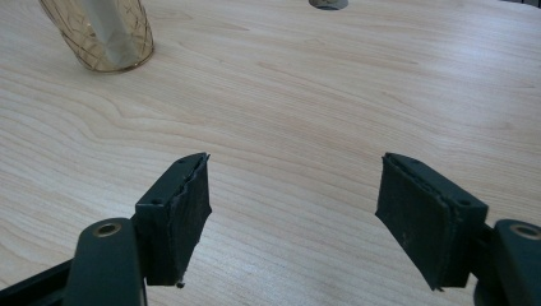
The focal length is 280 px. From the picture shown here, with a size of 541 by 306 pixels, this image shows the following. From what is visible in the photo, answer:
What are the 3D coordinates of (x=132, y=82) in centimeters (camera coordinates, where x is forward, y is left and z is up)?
(24.8, 12.4, 6.3)

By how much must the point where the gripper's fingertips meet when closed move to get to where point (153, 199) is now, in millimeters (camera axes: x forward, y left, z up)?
(-44, 38, -5)

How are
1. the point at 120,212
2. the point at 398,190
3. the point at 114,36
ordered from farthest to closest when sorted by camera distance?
the point at 114,36 > the point at 120,212 > the point at 398,190

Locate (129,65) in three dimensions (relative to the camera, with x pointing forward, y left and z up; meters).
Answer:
(0.255, 0.130, 0.081)

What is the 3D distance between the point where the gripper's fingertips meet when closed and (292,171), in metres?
0.076

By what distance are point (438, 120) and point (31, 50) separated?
0.388m

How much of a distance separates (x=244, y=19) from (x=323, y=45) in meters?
0.100

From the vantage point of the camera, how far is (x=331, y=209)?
170 mm

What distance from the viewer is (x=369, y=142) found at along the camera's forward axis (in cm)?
20.3

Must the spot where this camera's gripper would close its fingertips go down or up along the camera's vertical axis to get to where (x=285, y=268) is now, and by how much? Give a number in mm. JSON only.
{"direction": "down", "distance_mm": 56}

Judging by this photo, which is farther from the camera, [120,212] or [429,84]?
[429,84]

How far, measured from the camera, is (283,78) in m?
0.250

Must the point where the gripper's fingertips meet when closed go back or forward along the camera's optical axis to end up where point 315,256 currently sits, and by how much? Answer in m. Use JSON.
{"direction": "forward", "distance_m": 0.040}

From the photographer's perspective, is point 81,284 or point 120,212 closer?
point 81,284

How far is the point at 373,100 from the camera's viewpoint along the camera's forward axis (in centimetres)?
23.2

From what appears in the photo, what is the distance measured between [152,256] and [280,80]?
0.669ft

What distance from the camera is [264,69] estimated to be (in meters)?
0.258

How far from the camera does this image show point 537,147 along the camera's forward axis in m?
0.200

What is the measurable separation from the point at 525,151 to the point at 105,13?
332mm

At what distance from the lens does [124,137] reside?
0.207 meters

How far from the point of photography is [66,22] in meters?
0.218

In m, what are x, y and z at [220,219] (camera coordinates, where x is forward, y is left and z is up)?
(0.166, 0.030, -0.040)

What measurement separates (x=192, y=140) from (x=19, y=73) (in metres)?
0.193

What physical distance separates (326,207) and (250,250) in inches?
2.07

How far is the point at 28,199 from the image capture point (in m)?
0.175

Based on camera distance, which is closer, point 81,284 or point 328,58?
point 81,284

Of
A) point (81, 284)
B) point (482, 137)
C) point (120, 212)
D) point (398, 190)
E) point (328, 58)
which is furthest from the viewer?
point (328, 58)
